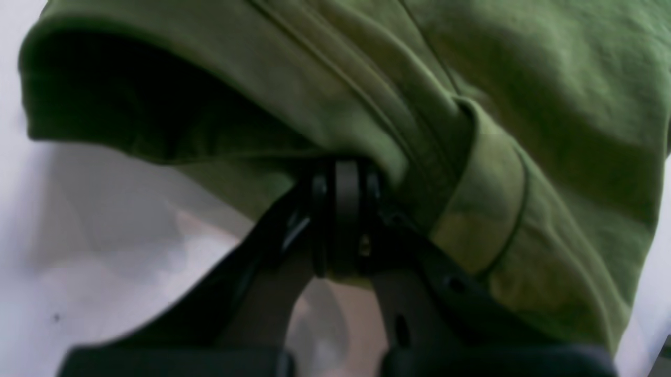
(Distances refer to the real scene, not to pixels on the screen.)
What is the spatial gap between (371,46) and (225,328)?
0.305 feet

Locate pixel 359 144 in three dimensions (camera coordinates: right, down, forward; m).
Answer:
(0.006, -0.016, 0.095)

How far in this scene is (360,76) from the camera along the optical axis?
0.316 ft

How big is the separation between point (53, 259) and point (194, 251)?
0.05 meters

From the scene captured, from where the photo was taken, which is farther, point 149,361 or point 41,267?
point 41,267

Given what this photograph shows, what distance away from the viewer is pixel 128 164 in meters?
0.12

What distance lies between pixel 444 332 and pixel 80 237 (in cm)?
13.6

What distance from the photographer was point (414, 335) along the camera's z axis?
6.9cm

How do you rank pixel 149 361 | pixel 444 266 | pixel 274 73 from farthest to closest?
pixel 274 73
pixel 444 266
pixel 149 361

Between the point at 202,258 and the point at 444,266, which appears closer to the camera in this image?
the point at 444,266

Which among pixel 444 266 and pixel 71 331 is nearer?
pixel 444 266

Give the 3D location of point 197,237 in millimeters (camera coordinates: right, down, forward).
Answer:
(-60, 19, 119)

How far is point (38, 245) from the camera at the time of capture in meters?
0.11

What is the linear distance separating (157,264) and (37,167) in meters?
0.06

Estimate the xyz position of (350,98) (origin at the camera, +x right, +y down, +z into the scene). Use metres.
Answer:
(0.003, -0.032, 0.096)

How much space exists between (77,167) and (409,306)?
136 millimetres

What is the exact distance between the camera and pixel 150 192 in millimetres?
117

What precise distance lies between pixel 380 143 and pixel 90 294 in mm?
126

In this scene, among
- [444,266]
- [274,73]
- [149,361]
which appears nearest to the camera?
[149,361]

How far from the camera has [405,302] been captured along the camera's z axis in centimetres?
7.2

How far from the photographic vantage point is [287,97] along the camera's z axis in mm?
95

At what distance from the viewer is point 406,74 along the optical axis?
0.326 ft

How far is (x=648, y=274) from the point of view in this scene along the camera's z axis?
0.15 m
